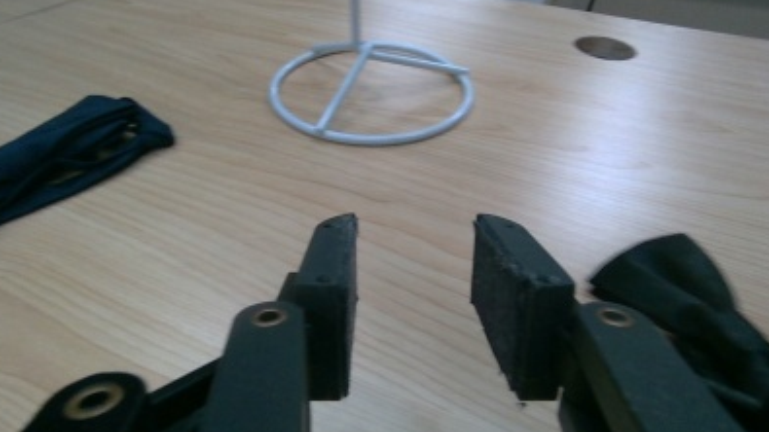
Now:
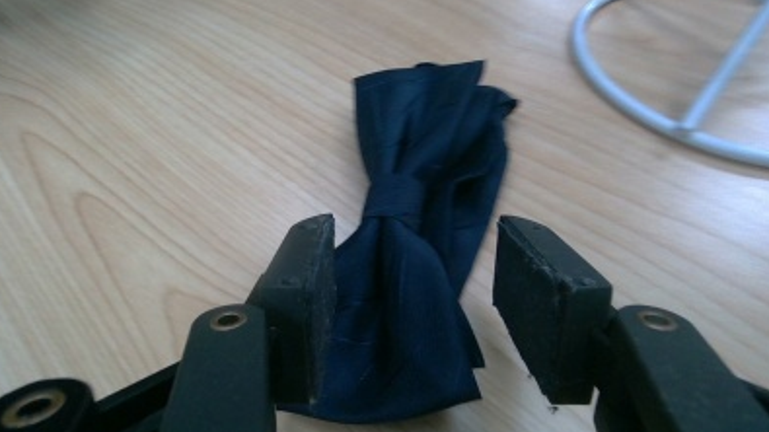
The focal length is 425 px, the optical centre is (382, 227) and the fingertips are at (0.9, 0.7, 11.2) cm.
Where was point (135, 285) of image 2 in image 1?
out of view
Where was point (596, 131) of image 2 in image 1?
[272, 140]
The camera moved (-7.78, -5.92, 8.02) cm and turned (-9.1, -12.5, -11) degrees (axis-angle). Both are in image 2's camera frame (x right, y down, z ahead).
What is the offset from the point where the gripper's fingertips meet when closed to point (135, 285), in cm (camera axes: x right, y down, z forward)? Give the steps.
Same point in image 1: out of view, so can't triangulate
Depth by eye: about 12.8 cm
Right of the camera = (x - centre x) * depth / focal length = (135 - 382) * 12.8 / 425 = -7.4 cm
Down from the camera = (y - centre y) * depth / focal length = (285 - 227) * 12.8 / 425 = 1.7 cm
Offset = (right, down, depth) - fingertips = (-7.4, 1.7, 12.8) - (0.9, 0.7, 11.2) = (-8.3, 1.0, 1.6) cm
Between the fingers? no
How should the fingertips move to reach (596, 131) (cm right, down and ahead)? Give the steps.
Same point in image 1: (272, 140)
Lens distortion: small
Corrected for the turn = (272, 140) rotated by (9.1, 12.5, 11) degrees = (389, 59)
Parallax in x = 389 - 596 = -207 px
Pixels from centre = 389 - 382 = 7 px
Depth = (focal length * move right - pixels from centre * move ahead) / parallax = (425 * (-7.78) - 7 * 8.02) / (-207) = (-3306.5 - 56.14) / (-207) = -3362.64 / (-207) = 16.2 cm
Right of the camera = (x - centre x) * depth / focal length = (596 - 382) * 16.2 / 425 = 8.2 cm
Down from the camera = (y - centre y) * depth / focal length = (131 - 227) * 16.2 / 425 = -3.7 cm
Offset = (right, down, depth) - fingertips = (8.2, -3.7, 16.2) - (0.9, 0.7, 11.2) = (7.3, -4.4, 5.0) cm
Between the fingers? no
